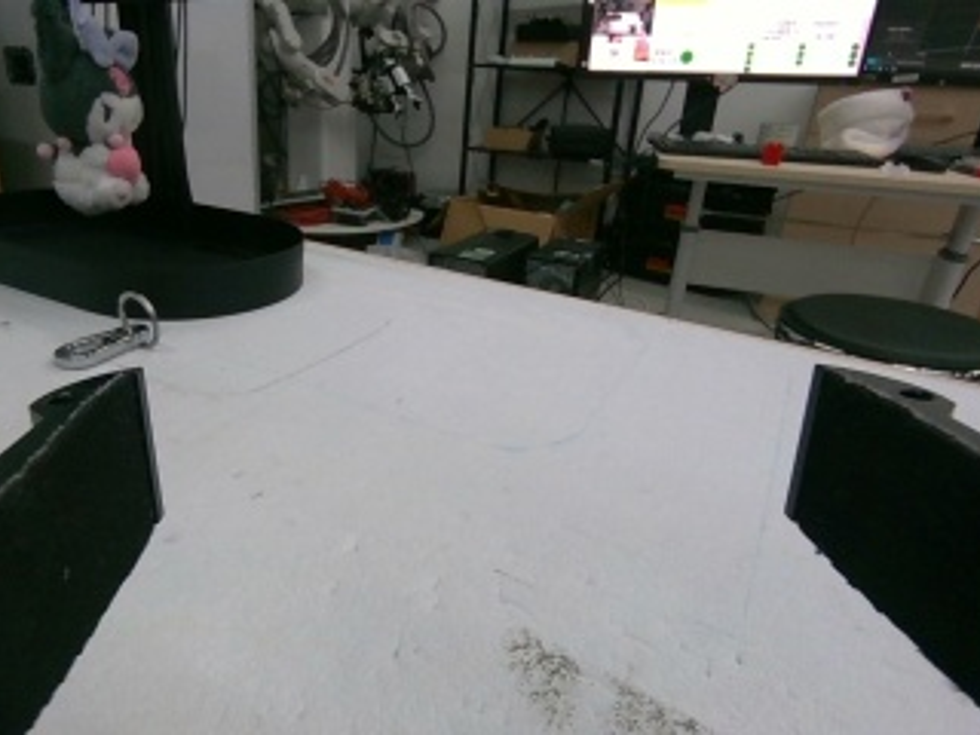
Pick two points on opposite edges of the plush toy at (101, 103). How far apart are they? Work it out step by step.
Physical size ≈ 6.7 cm
Endpoints: (41, 109), (138, 101)
Size in the image = √((138 − 41)² + (109 − 101)²) = 97 px
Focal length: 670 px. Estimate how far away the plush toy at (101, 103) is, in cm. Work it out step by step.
Depth = focal length × physical size / size in the image = 670 × 6.7 / 97 = 46.3 cm
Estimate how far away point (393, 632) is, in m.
0.17
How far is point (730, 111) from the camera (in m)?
2.65
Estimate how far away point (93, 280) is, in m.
0.37
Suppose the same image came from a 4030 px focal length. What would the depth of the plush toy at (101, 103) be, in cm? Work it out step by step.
Depth = focal length × physical size / size in the image = 4030 × 6.7 / 97 = 278.4 cm
